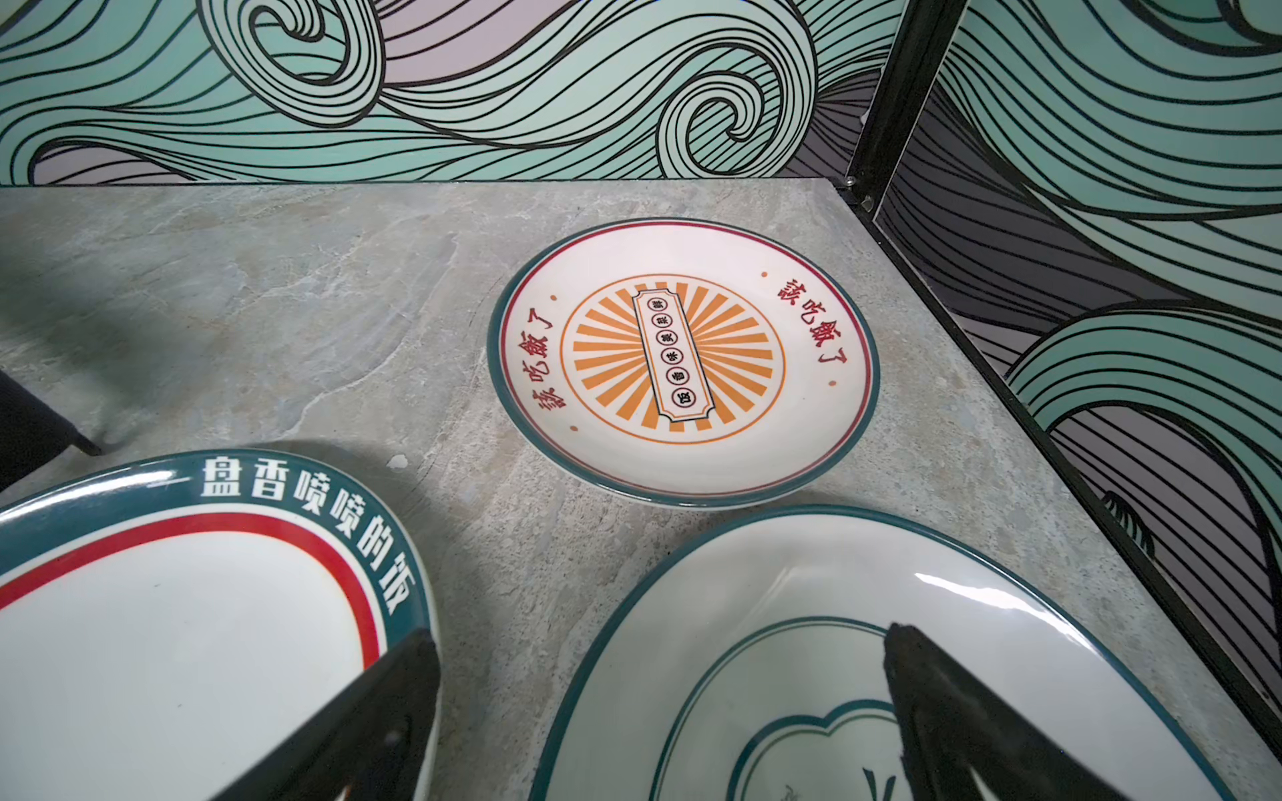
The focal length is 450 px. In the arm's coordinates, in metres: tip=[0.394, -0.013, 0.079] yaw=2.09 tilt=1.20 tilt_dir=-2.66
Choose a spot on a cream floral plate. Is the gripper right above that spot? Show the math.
Cream floral plate: at (683, 352)
Going straight down, the gripper lands at: (639, 707)
Error right in the picture ≈ 0.024 m
Error up in the picture ≈ 0.158 m
Picture right, in the arm's axes = (cos(yaw), sin(yaw)) = (cos(2.09), sin(2.09)) = (-0.496, 0.868)
Picture up, in the arm's axes = (-sin(yaw), cos(yaw)) = (-0.868, -0.496)
Move = error right × picture right + error up × picture up = 0.024 × (-0.496, 0.868) + 0.158 × (-0.868, -0.496) = (-0.149, -0.058) m
Target = tip + move = (0.394, -0.013) + (-0.149, -0.058) = (0.245, -0.071) m
Distance to move = √((-0.149)² + (-0.058)²) = 0.160 m
Lined up (within 0.02 m)? 0.160 ≥ 0.02, so no
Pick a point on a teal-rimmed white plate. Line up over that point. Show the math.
Teal-rimmed white plate: at (728, 696)
Going straight down, the gripper lands at: (639, 707)
Error right in the picture ≈ 0.030 m
Error up in the picture ≈ 0.005 m
Picture right, in the arm's axes = (cos(yaw), sin(yaw)) = (cos(2.09), sin(2.09)) = (-0.496, 0.868)
Picture up, in the arm's axes = (-sin(yaw), cos(yaw)) = (-0.868, -0.496)
Move = error right × picture right + error up × picture up = 0.030 × (-0.496, 0.868) + 0.005 × (-0.868, -0.496) = (-0.019, 0.024) m
Target = tip + move = (0.394, -0.013) + (-0.019, 0.024) = (0.375, 0.011) m
Distance to move = √((-0.019)² + 0.024²) = 0.031 m
Lined up already (within 0.02 m)? 0.031 ≥ 0.02, so no
